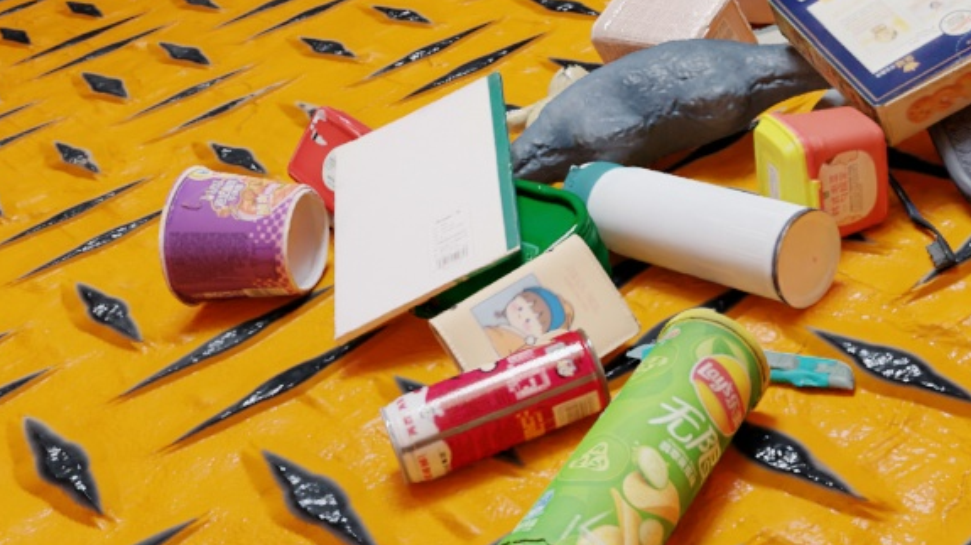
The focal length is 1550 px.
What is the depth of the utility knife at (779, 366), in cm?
96.4
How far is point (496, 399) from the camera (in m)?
0.917
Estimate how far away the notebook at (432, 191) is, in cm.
113.3
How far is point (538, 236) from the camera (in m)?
1.060
